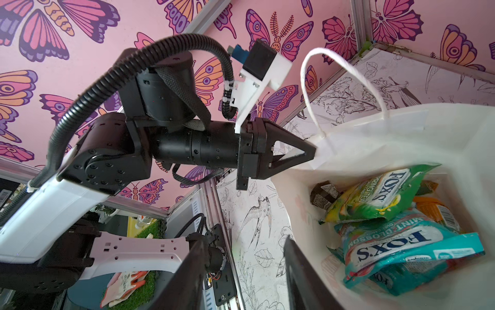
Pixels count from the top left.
A caption banner slides in from one edge of the photo. From which edge, bottom or top, must it come to cover the teal packet at pixel <380, 243> before the green packet at pixel <382, 196>?
bottom
Sweeping a ruler's edge top-to-bottom across the picture, which object does it meet first, the teal packet at pixel <380, 243> or the green packet at pixel <382, 196>?
the green packet
